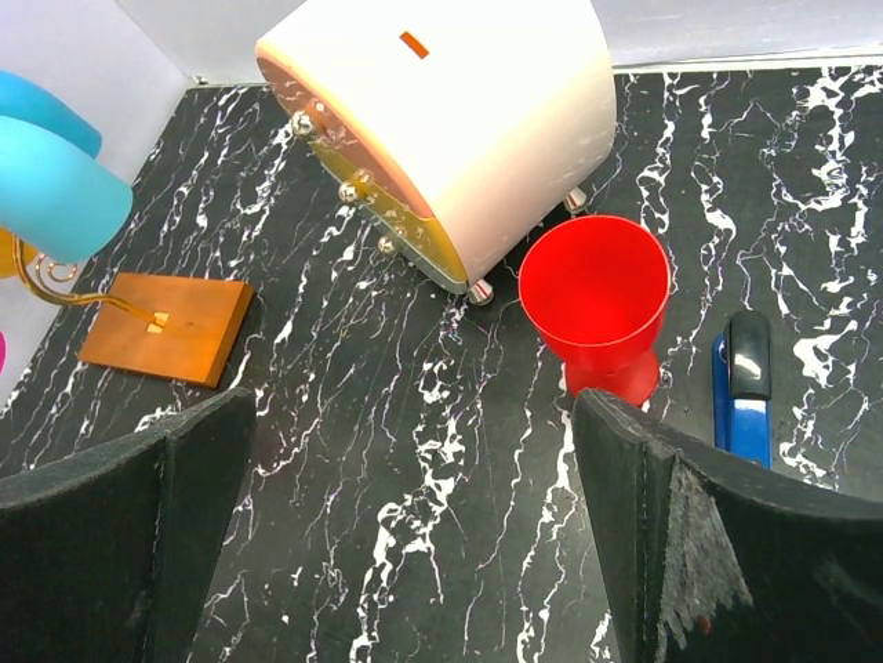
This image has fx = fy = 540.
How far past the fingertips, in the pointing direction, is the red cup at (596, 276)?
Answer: About 17.3 centimeters
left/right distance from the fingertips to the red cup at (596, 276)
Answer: 11.2 centimeters to the right
